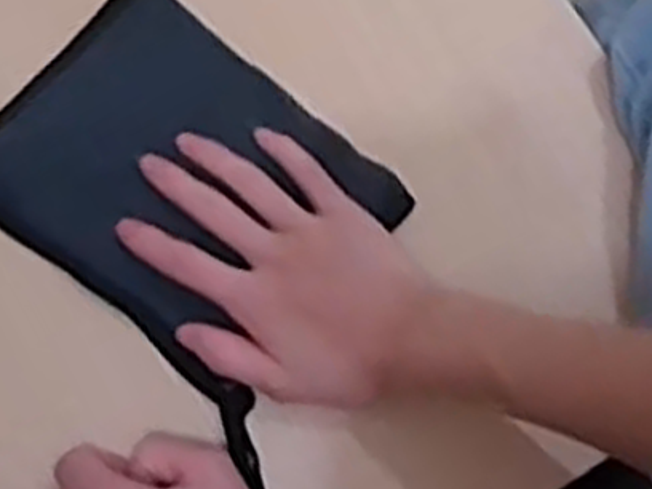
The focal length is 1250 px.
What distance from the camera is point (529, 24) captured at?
2.116 ft

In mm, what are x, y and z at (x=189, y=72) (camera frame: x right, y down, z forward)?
(-70, -88, 639)

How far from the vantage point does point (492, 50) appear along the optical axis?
0.641 metres

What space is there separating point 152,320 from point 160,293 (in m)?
0.014

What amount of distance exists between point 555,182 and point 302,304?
143 millimetres

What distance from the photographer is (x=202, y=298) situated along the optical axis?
23.64 inches

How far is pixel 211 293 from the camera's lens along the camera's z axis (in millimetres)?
599

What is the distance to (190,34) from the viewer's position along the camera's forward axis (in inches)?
25.40

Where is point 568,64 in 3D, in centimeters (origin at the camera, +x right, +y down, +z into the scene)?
(12.4, -9.2, 63.9)

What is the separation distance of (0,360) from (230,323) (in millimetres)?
126

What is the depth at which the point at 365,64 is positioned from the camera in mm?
650

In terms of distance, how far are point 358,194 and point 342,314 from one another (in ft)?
0.244

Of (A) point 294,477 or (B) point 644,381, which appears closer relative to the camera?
(B) point 644,381

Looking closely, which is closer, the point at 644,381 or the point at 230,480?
the point at 644,381

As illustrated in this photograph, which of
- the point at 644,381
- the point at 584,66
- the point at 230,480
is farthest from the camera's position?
the point at 584,66

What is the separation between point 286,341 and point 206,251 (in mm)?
60

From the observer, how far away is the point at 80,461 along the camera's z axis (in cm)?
57.7

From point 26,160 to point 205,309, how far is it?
0.398ft

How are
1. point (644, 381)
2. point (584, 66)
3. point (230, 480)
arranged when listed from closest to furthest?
point (644, 381) → point (230, 480) → point (584, 66)

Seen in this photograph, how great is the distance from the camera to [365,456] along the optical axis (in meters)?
0.604

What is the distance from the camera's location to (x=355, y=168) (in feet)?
2.050

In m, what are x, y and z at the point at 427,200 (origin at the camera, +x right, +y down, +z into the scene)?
(0.050, -0.022, 0.620)
